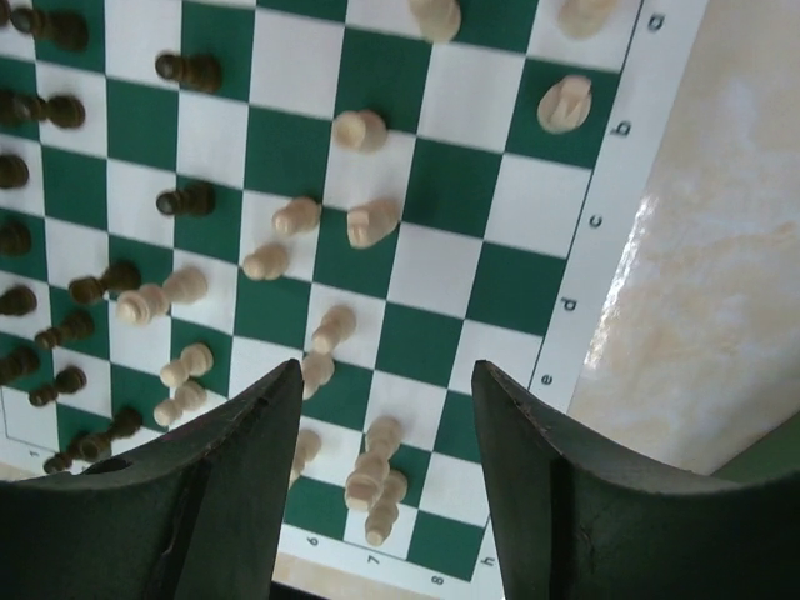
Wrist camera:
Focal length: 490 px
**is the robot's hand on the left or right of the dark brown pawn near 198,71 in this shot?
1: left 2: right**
2

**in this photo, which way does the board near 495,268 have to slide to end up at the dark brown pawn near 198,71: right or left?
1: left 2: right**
1

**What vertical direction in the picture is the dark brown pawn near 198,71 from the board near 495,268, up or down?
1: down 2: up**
2

